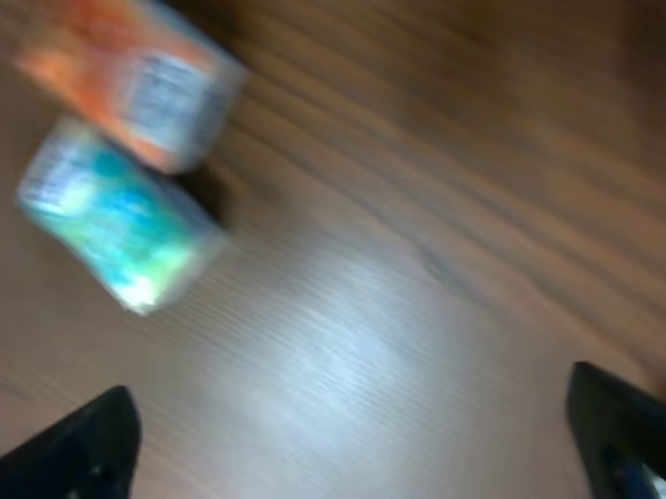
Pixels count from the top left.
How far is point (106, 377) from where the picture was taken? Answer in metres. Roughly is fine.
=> 0.26
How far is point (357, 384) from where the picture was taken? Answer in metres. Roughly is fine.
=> 0.21
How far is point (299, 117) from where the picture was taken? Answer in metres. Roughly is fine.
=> 0.19
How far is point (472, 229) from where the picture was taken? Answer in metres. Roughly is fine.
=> 0.18
